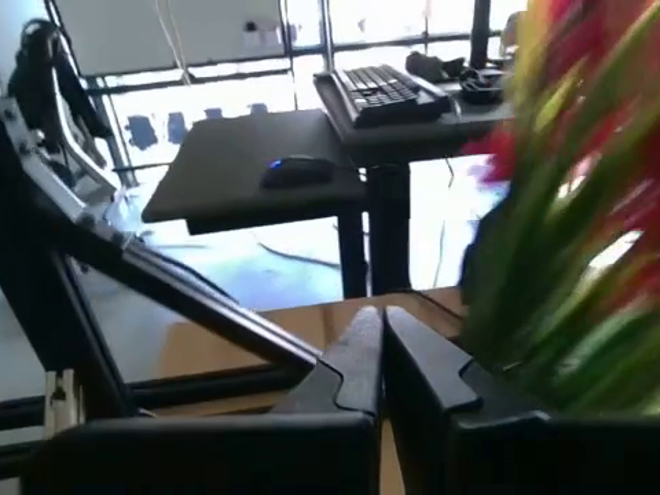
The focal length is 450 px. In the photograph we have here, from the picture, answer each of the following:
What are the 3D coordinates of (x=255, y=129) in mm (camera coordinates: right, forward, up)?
(-167, 1009, 263)

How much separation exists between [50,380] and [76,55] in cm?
274.8

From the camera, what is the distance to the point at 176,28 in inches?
97.94

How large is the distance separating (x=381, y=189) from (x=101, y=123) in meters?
2.116

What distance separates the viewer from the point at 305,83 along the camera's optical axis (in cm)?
284.8

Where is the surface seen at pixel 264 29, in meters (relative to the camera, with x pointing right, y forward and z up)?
(-0.369, 2.547, 1.238)

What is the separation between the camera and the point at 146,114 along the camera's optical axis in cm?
279.4

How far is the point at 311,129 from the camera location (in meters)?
0.946

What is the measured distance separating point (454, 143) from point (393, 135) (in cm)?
10.2

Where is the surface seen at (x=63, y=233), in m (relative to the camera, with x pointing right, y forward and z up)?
(-0.166, 0.285, 0.009)

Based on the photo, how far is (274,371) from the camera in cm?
43.4

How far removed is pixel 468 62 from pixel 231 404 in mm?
815

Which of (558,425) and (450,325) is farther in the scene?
(450,325)

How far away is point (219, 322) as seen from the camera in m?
0.327

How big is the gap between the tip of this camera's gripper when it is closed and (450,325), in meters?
0.423

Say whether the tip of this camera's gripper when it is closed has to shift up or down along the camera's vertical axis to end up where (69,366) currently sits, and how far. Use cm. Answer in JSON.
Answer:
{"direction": "down", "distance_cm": 6.9}

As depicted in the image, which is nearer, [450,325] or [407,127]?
[450,325]

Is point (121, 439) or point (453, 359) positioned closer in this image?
point (121, 439)

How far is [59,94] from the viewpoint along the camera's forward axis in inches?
75.97

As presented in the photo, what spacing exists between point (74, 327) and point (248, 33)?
2581 mm

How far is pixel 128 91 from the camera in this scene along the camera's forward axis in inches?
106.77

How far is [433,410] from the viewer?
2.58 inches

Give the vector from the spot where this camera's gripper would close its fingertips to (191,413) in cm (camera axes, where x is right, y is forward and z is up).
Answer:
(-13.9, 29.9, -13.1)

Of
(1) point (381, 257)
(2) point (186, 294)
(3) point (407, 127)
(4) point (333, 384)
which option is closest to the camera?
(4) point (333, 384)

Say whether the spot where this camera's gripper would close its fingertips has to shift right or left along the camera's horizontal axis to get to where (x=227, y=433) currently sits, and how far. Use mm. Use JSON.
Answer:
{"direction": "left", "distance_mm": 23}

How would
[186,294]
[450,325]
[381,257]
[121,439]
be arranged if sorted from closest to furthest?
[121,439]
[186,294]
[450,325]
[381,257]

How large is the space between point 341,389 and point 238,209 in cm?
65.9
